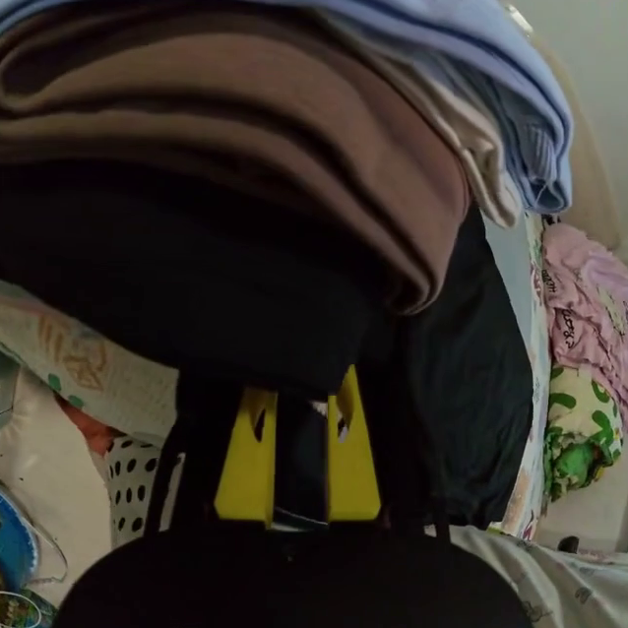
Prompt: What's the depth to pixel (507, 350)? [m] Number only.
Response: 0.491

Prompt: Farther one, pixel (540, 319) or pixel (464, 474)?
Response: pixel (540, 319)

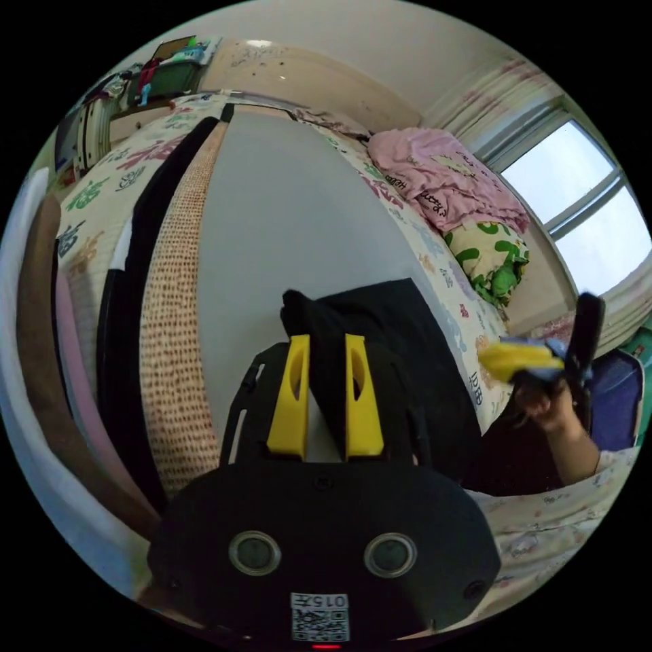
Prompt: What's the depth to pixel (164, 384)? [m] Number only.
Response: 0.157

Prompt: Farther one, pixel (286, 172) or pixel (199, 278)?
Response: pixel (286, 172)

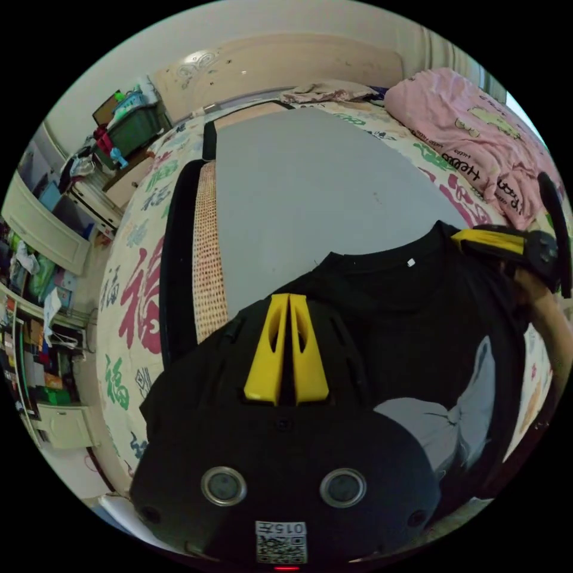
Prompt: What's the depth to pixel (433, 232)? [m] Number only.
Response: 0.240

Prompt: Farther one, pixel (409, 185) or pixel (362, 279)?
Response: pixel (409, 185)

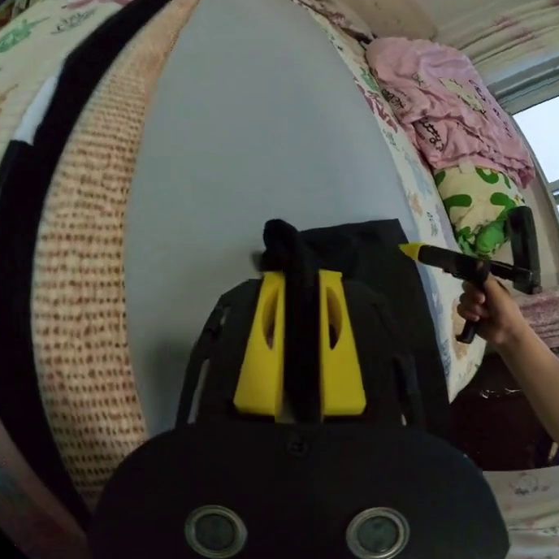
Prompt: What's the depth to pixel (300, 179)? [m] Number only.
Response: 0.278

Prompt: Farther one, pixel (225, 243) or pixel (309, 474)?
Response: pixel (225, 243)

